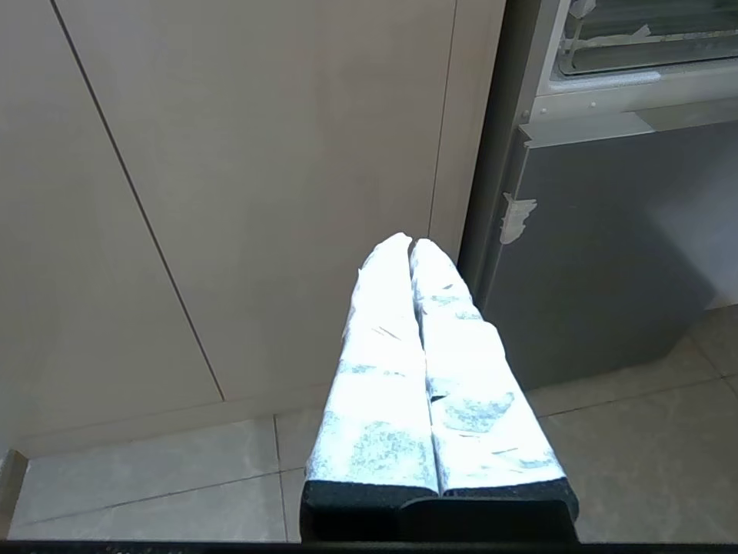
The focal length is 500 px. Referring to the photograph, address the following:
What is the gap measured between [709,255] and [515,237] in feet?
1.594

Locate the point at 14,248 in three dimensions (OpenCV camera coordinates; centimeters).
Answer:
(-50.0, -4.1, 71.1)

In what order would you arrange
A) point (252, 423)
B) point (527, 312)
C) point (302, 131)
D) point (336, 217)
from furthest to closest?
point (252, 423) > point (527, 312) > point (336, 217) > point (302, 131)

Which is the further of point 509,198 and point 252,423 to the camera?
point 252,423

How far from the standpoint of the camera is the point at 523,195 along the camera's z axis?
2.520ft

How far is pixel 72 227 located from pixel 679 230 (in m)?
1.007

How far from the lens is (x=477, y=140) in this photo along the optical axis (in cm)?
77.9

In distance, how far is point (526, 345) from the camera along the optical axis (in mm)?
1112

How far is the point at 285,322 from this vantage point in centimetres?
98.9

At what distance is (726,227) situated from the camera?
3.166ft

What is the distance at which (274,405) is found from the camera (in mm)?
1218

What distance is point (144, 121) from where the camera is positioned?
62.7 centimetres

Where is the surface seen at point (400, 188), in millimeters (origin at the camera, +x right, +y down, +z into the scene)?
(47, -142, 810)

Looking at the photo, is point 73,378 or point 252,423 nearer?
point 73,378

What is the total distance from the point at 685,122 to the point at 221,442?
1094 mm

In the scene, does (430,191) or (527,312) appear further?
(527,312)

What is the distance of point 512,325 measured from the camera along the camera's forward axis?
1.033 metres

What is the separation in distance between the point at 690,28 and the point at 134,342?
1.025 meters

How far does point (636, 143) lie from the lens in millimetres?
745

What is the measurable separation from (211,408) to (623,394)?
102.2cm

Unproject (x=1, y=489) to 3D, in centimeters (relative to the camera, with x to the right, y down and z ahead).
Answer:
(-75.8, 43.8, 103.3)

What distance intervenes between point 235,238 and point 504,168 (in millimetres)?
432

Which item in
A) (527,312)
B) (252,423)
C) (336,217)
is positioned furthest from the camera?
(252,423)
